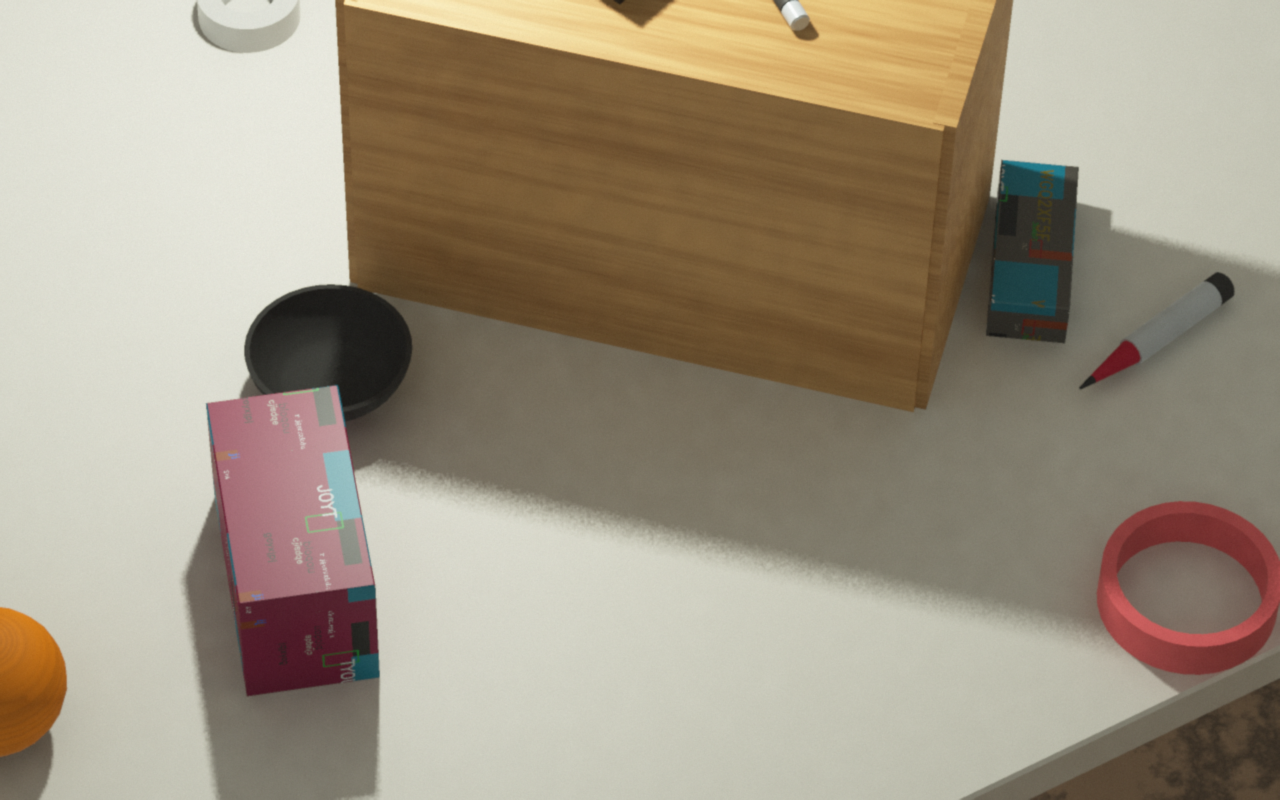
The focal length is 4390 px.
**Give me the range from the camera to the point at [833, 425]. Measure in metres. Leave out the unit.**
2.29

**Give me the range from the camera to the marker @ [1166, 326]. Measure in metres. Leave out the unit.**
2.31

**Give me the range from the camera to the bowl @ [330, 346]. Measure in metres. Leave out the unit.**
2.31

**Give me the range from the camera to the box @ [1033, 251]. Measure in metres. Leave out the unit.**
2.33

